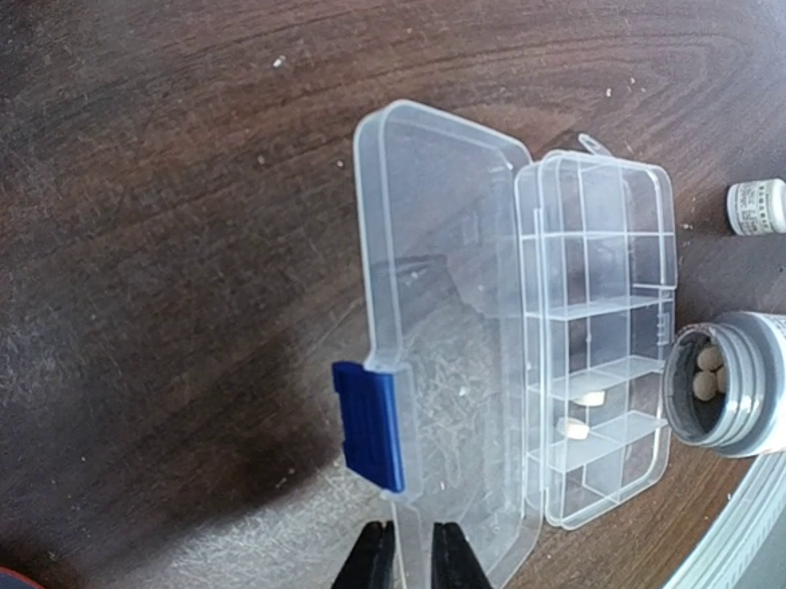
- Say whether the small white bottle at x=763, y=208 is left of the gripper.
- Nope.
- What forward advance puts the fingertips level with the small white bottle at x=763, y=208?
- 0.126m from the fingertips.
